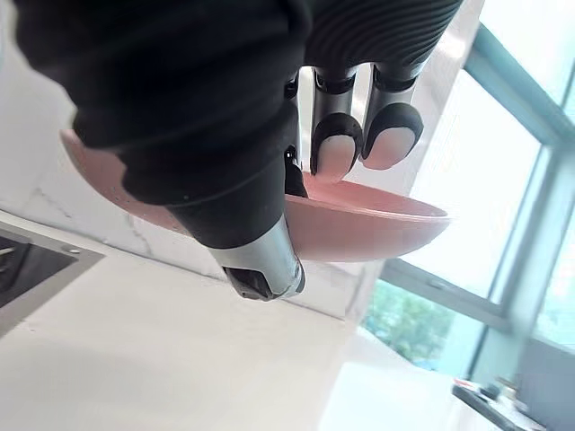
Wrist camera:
With pixel x=30, y=41 set to zero depth, pixel x=260, y=261 sits at 0.039 m.
In camera coordinates, pixel x=243, y=66 has a depth of 0.046 m.
As for pixel x=269, y=297 and pixel x=336, y=121, the farther away is pixel x=336, y=121.
Pixel x=79, y=211 has a depth from the camera of 0.437 m.
The z-distance from the camera to pixel x=393, y=30 is 0.068 m.
The actual distance between pixel x=243, y=66 and pixel x=336, y=121 is close to 0.103 m.
